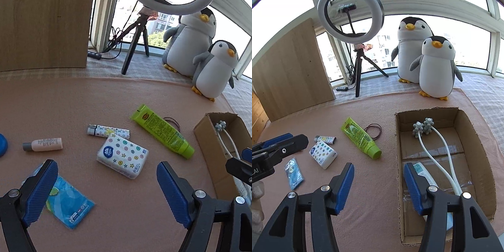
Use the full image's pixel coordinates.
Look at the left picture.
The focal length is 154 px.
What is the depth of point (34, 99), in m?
0.328
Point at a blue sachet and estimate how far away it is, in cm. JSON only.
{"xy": [69, 201], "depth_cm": 20.7}
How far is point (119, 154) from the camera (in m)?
0.248
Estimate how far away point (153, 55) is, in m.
0.573
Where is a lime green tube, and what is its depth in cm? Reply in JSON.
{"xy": [162, 134], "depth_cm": 30.6}
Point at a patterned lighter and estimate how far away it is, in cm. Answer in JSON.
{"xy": [109, 130], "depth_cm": 29.5}
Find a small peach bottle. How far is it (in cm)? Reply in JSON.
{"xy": [43, 144], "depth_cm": 24.6}
